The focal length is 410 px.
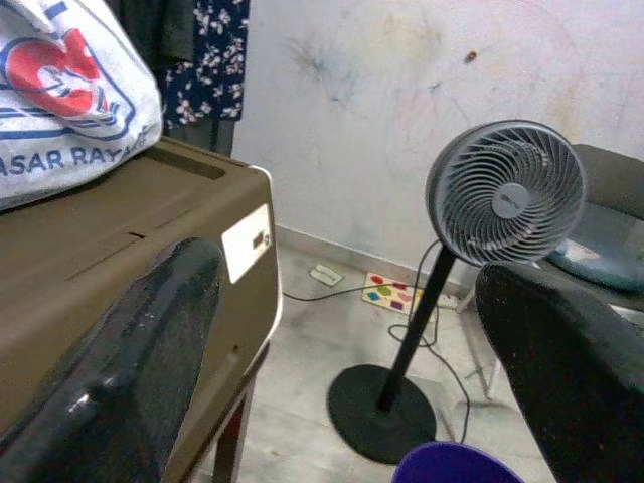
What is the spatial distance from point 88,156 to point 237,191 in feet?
0.435

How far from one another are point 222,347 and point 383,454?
778 mm

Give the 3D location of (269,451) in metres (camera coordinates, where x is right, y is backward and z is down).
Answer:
(-0.131, -0.959, 0.503)

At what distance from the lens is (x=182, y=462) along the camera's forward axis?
33.9 cm

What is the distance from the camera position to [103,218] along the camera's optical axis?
0.324 metres

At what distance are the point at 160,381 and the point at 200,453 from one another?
0.370 m

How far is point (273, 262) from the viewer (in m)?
0.490

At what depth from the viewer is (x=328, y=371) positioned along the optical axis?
1212 millimetres

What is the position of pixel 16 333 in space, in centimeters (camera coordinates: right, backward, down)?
(-15.4, -20.3, 4.7)

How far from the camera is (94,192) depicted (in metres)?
0.374

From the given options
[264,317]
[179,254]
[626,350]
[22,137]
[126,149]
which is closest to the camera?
[626,350]

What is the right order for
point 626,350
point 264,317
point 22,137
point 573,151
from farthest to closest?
point 573,151 > point 264,317 > point 22,137 > point 626,350

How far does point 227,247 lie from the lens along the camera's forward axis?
381 mm

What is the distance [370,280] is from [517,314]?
1.587 meters

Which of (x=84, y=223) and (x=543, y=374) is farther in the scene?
(x=84, y=223)

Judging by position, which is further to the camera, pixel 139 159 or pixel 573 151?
pixel 573 151

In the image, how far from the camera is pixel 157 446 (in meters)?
0.068

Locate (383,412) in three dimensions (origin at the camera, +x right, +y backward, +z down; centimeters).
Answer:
(16.1, -109.8, 46.9)

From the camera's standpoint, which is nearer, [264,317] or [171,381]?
[171,381]

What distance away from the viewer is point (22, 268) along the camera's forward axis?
25.1 cm

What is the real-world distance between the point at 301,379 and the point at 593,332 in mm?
1171

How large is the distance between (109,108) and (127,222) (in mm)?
106

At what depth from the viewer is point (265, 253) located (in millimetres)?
462
